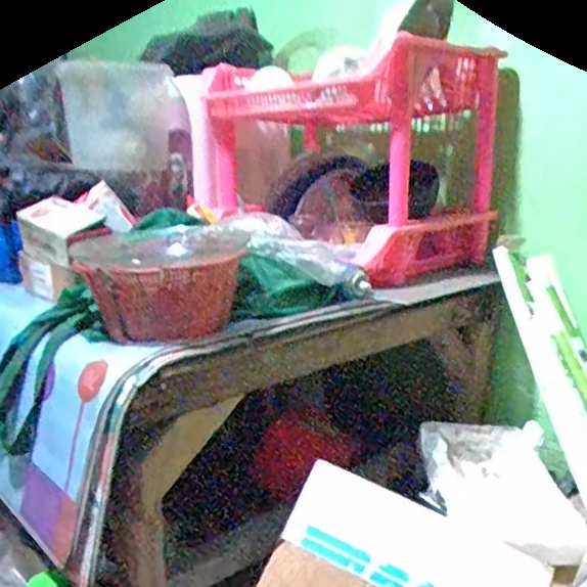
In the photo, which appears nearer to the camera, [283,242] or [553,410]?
[283,242]

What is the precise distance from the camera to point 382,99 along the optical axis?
873 mm

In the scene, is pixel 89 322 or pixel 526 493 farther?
pixel 526 493

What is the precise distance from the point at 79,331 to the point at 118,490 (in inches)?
8.02

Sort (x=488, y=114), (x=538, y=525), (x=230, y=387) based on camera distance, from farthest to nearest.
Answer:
(x=488, y=114) → (x=538, y=525) → (x=230, y=387)

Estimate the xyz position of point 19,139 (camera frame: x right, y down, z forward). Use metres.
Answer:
(-0.563, -0.317, 1.264)

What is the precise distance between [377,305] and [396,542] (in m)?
0.349

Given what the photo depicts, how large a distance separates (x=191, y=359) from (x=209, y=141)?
1.987ft

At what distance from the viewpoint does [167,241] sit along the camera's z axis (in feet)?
2.650

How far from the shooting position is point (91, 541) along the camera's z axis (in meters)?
0.644

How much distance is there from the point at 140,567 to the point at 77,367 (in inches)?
10.32

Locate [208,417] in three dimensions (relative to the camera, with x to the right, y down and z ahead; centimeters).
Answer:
(-10.3, 15.0, 74.0)

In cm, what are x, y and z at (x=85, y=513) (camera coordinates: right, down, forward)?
(-21.8, 23.1, 64.3)

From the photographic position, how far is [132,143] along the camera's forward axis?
1.142 m

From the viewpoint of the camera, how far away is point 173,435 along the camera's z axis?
0.708 metres

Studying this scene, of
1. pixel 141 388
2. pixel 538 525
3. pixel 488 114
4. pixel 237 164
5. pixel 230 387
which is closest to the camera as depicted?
pixel 141 388

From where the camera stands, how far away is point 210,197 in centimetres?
117.1

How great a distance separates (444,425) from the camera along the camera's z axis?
101.6 centimetres

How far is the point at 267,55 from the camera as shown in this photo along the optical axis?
49.83 inches

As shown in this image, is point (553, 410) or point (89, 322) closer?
point (89, 322)

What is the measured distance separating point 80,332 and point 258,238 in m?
0.254

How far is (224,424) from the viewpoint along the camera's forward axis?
0.766 meters

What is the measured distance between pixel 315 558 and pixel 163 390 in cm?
24.0
